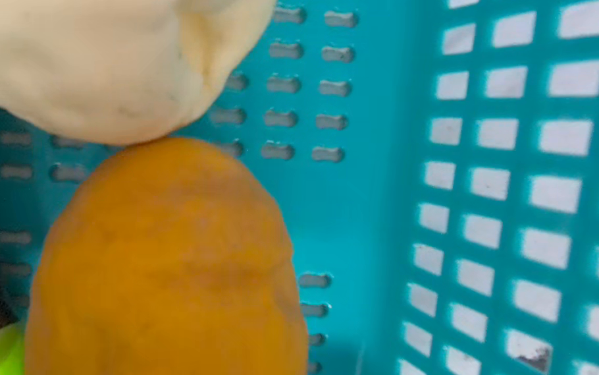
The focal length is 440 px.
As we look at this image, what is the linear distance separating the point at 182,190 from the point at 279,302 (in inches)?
1.06

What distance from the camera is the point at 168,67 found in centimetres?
8.0

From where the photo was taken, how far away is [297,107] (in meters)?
0.13

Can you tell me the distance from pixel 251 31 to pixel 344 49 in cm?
4.8

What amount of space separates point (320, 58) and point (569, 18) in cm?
5.3

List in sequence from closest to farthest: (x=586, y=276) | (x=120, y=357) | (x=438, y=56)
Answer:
(x=120, y=357)
(x=586, y=276)
(x=438, y=56)

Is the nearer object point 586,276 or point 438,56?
point 586,276

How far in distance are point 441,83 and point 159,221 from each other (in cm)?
8.4

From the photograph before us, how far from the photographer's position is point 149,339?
0.230 ft

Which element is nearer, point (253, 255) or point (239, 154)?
point (253, 255)

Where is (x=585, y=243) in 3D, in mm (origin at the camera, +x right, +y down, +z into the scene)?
(50, 10, 101)

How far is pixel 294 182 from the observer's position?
135 mm

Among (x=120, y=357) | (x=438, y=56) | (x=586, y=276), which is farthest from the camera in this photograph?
(x=438, y=56)

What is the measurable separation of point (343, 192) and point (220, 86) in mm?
57

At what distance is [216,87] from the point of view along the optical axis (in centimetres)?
9.5

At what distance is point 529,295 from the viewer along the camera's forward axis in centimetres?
11.0

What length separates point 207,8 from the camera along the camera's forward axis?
7.8 centimetres

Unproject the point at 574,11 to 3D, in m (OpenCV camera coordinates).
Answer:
(0.049, -0.031, 0.104)

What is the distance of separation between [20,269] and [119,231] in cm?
6.4

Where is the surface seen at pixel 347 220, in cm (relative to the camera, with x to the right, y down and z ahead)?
(1.2, 0.9, 14.1)

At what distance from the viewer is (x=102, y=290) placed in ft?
0.23

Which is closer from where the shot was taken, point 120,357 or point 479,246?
point 120,357

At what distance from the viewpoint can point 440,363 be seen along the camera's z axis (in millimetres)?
128
